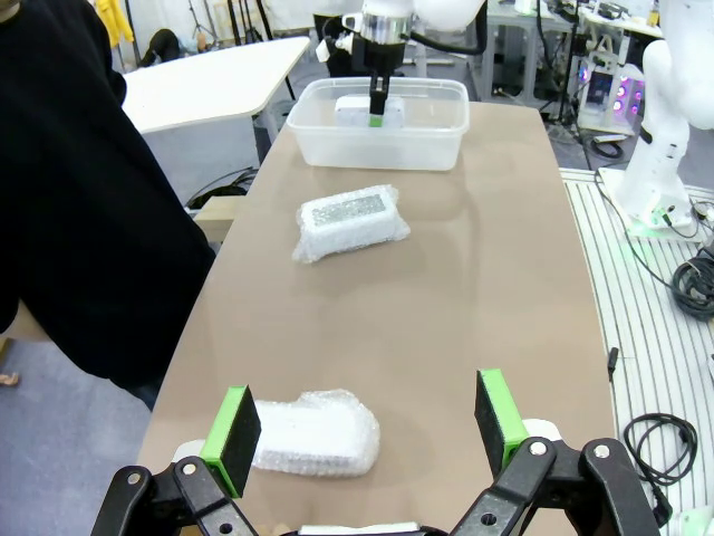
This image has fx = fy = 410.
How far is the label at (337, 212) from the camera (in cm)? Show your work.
Physical size ≈ 10.8 cm
Opposite edges: (312, 218), (382, 202)
Size in the image = √((382 - 312)² + (218 - 202)²) = 72 px
Depth = focal length × physical size / size in the image = 410 × 10.8 / 72 = 61.5 cm
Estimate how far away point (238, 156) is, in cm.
243.4
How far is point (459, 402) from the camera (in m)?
0.46
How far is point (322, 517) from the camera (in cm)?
38.9
